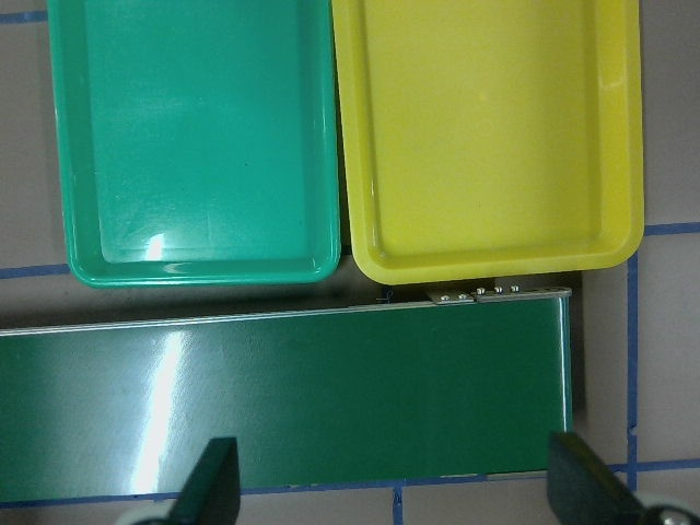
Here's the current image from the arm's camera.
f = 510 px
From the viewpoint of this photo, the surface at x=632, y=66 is 44.1 centimeters away.
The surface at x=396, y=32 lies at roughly 46.8 centimeters from the camera.
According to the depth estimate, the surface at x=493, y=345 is 43.0 centimeters from the camera.
